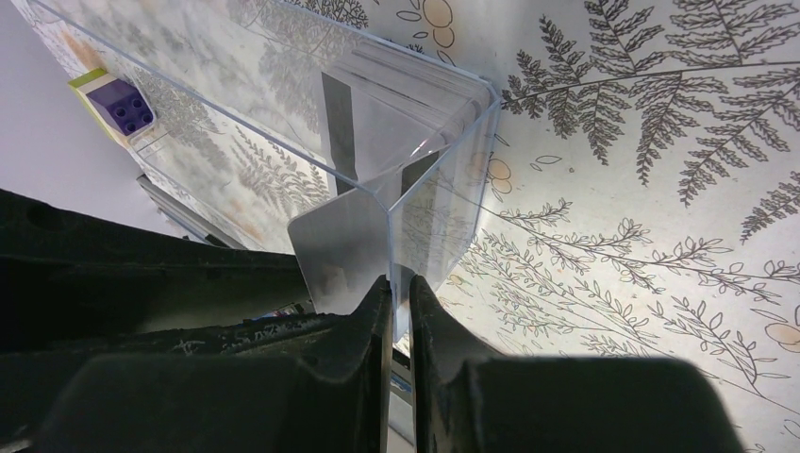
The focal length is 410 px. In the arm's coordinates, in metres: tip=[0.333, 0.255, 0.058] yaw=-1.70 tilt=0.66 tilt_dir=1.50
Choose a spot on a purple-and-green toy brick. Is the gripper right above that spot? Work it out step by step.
Purple-and-green toy brick: at (118, 99)
Spot straight below the gripper: (433, 245)
Gap right in the image ~ -0.342 m
Gap up in the image ~ -0.078 m, after correcting for the viewing angle (in raw pixels, the point is above the landing spot)
Image right, in the arm's axes = (cos(yaw), sin(yaw)) = (cos(-1.70), sin(-1.70)) = (-0.129, -0.992)
Image up, in the arm's axes = (-sin(yaw), cos(yaw)) = (0.992, -0.129)
Move = gap right * image right + gap up * image up = -0.342 * (-0.129, -0.992) + (-0.078) * (0.992, -0.129) = (-0.033, 0.349) m
Goal = tip + move = (0.333, 0.255) + (-0.033, 0.349) = (0.300, 0.604) m
Distance to move = sqrt((-0.033)**2 + 0.349**2) = 0.351 m
Lined up (within 0.02 m)? 0.351 >= 0.02, so no
